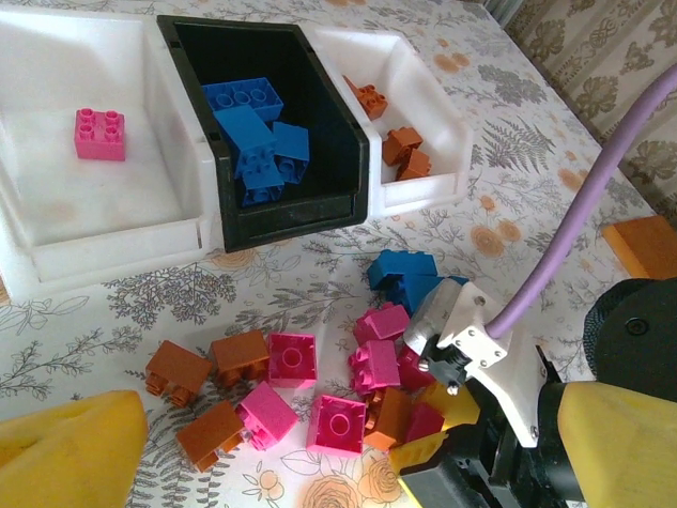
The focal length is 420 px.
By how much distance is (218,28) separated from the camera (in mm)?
328

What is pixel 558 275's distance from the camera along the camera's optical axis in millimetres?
444

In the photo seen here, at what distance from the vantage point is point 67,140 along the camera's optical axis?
315 millimetres

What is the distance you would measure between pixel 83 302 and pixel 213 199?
4.13 inches

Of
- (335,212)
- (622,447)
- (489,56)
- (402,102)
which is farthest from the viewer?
(489,56)

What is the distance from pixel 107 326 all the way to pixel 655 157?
2.480 feet

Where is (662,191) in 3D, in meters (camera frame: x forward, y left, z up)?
(0.629, -0.500, 0.096)

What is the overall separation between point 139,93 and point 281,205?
161 millimetres

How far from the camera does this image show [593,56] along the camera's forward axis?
26.52 inches

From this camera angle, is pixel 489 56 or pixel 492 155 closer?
pixel 492 155

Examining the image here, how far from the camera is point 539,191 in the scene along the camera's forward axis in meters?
0.51

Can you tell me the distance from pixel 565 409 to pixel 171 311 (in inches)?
9.87

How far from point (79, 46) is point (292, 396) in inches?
11.26

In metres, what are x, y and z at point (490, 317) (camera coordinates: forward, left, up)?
(0.185, -0.068, -0.028)

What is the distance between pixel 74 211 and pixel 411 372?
0.858 feet

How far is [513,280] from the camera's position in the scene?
16.31 inches

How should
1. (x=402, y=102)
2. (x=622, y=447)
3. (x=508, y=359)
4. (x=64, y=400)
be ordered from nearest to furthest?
(x=622, y=447)
(x=508, y=359)
(x=64, y=400)
(x=402, y=102)

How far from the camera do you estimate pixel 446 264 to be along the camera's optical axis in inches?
15.48

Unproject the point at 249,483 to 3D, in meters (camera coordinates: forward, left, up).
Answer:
(0.246, 0.053, -0.137)

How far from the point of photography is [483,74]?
0.62 m

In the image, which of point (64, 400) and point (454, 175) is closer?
point (64, 400)

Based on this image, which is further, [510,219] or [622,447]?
[510,219]

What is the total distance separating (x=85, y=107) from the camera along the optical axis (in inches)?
13.07
